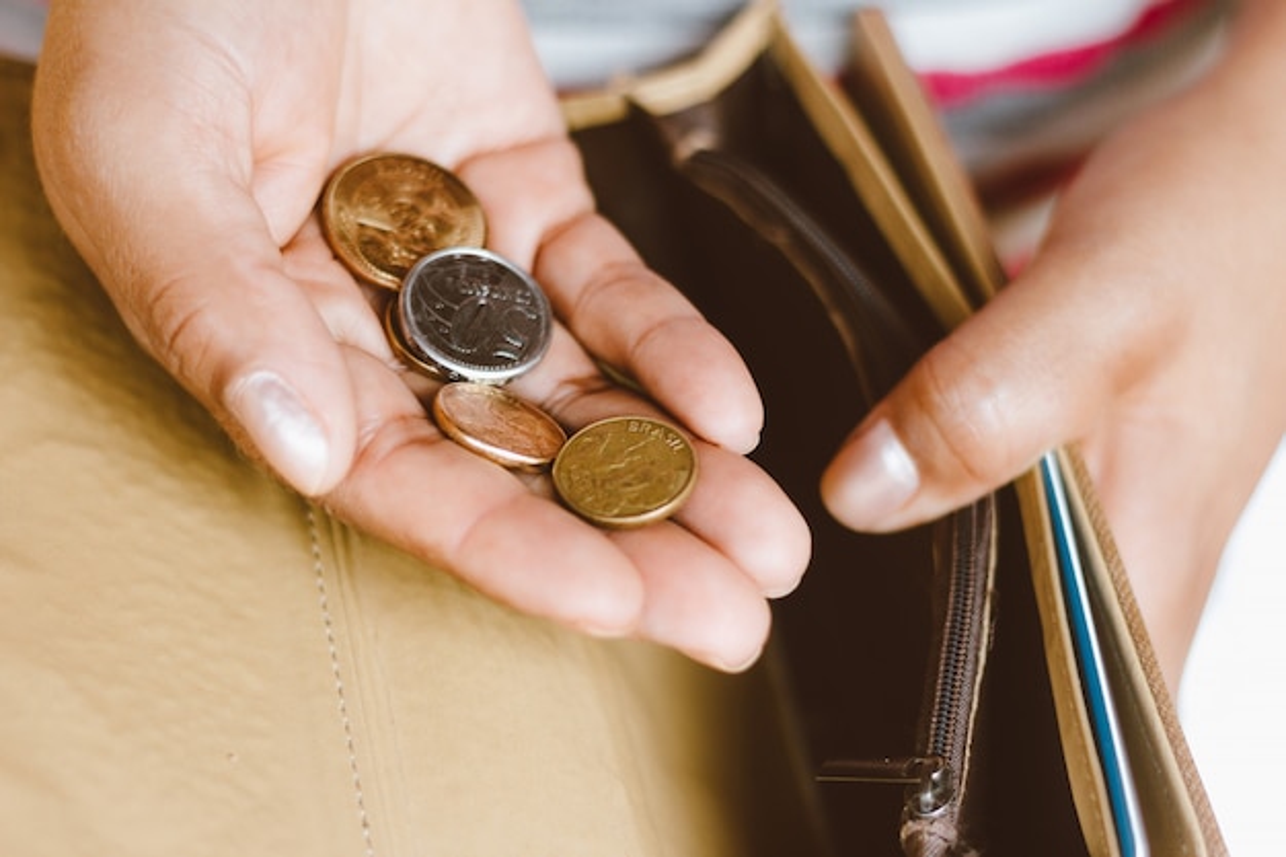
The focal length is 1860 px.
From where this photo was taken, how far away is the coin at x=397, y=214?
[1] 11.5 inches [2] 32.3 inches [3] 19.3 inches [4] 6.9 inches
[1]
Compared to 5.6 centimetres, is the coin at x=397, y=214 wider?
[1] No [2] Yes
[1]
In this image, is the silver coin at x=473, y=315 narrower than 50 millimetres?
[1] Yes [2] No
[1]
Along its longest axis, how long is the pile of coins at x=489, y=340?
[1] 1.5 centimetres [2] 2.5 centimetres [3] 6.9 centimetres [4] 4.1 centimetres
[3]
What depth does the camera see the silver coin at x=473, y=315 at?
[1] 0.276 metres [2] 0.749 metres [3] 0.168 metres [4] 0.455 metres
[1]
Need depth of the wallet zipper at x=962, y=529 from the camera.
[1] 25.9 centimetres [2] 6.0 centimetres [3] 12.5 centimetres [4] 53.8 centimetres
[1]
